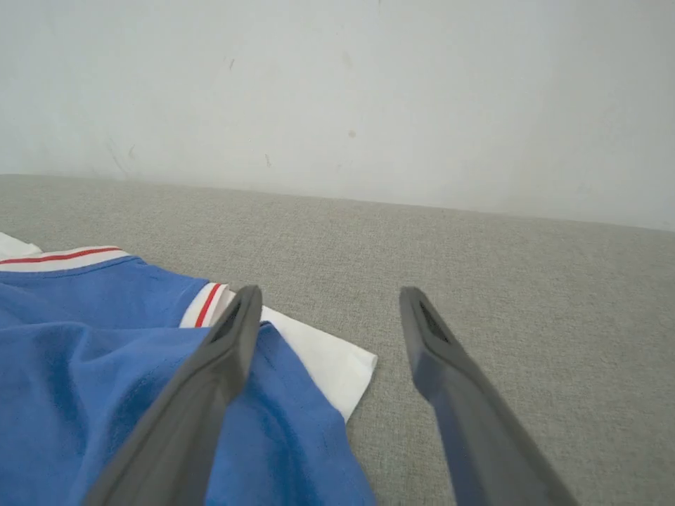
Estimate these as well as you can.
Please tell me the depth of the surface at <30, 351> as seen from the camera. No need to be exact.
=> 17 cm
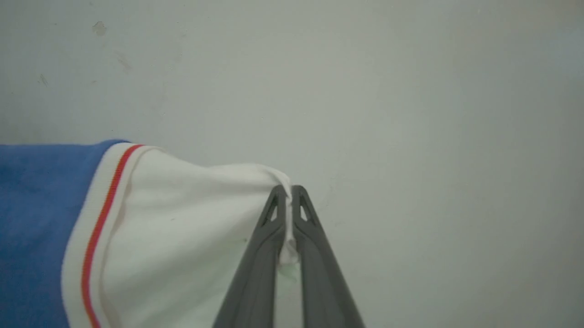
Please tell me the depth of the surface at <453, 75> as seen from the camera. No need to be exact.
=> 30 cm
